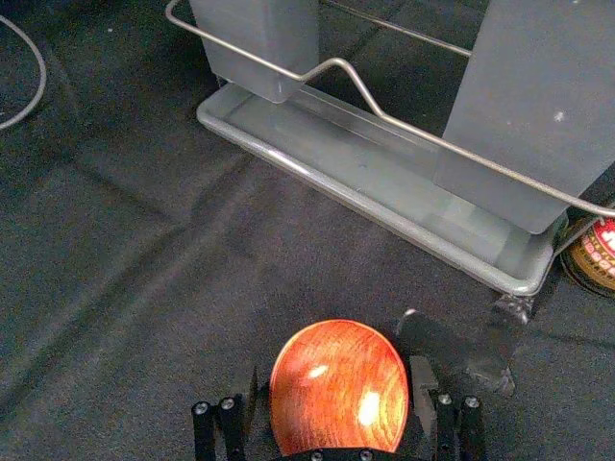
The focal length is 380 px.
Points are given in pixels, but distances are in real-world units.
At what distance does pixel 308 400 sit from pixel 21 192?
23.8 centimetres

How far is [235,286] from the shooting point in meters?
0.221

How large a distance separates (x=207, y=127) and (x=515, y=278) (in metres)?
0.213

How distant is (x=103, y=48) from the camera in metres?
0.321

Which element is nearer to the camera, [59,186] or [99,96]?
[59,186]

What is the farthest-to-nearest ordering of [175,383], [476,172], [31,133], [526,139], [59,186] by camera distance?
1. [31,133]
2. [59,186]
3. [175,383]
4. [476,172]
5. [526,139]

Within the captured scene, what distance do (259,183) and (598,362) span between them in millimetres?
213

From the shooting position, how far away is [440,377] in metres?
0.192

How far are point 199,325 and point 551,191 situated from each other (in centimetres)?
18.0

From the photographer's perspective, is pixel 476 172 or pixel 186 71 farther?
pixel 186 71

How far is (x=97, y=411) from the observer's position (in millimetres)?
192

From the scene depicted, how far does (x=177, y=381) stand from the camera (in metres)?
0.198

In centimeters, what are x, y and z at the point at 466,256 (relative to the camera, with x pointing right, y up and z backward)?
(8.7, -1.4, -20.4)

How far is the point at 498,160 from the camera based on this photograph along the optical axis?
0.516 ft

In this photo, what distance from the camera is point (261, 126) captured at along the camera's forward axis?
265mm

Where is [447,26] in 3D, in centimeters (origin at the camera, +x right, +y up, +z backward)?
(12.2, 17.9, -32.6)

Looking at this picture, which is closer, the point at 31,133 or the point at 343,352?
the point at 343,352

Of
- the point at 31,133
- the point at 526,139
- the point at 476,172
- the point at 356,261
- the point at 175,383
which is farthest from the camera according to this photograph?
the point at 31,133

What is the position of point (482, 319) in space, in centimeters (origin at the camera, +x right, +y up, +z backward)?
(9.5, -4.8, -20.4)

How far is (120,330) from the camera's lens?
21.1 centimetres

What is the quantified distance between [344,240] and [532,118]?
4.78 inches

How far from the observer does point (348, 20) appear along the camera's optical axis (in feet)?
1.076

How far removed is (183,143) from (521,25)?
8.64 inches
